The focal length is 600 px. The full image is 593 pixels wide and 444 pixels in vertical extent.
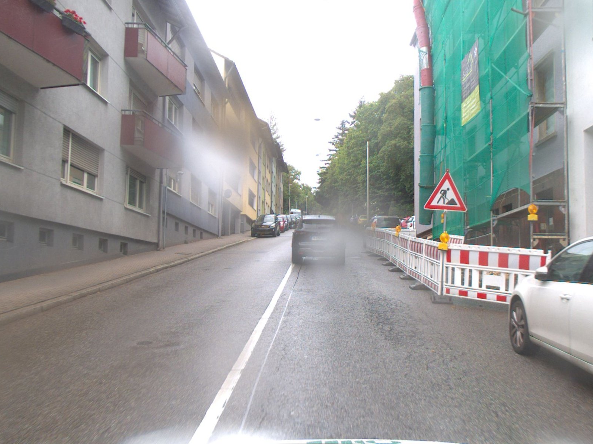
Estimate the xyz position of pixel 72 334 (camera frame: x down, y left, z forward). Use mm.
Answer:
(1477, 3067, 8373)

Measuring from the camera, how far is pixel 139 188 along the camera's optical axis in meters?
22.3

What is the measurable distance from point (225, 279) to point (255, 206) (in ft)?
149

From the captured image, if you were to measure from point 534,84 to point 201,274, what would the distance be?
10.1 meters

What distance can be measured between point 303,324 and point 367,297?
3438mm

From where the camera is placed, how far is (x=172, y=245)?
2691 centimetres

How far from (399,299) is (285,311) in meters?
2.77

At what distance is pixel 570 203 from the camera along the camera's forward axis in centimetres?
1257

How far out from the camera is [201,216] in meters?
33.4

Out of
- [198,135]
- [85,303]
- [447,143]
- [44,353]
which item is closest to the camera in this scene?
[44,353]

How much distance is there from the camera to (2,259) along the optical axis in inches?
492

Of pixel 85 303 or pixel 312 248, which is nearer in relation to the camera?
pixel 85 303

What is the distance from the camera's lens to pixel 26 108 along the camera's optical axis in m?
13.4

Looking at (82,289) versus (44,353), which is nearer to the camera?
(44,353)

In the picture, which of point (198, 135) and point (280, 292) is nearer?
point (280, 292)

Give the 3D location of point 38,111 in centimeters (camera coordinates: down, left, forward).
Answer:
(-238, 584, 1380)

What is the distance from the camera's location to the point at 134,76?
20871mm

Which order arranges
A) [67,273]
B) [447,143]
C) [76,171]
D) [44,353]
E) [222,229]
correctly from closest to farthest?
[44,353] < [67,273] < [76,171] < [447,143] < [222,229]

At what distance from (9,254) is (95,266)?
4.38 metres

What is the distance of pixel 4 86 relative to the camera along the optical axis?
486 inches

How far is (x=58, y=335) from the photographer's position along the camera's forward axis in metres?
8.32

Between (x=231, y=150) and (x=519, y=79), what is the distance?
105 ft

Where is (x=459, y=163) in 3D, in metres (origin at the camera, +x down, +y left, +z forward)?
(-1.81, -5.30, 19.21)
